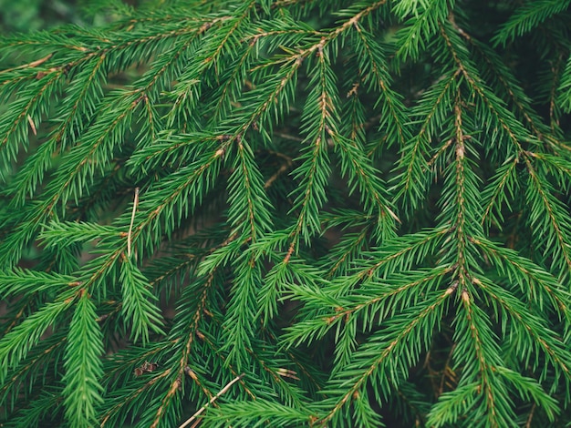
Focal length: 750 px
At full length, the pale dry stick located at (132, 221) measures close to six centimetres.
Along the camera's viewing axis, the pale dry stick located at (132, 221) is sixty-eight centimetres out.
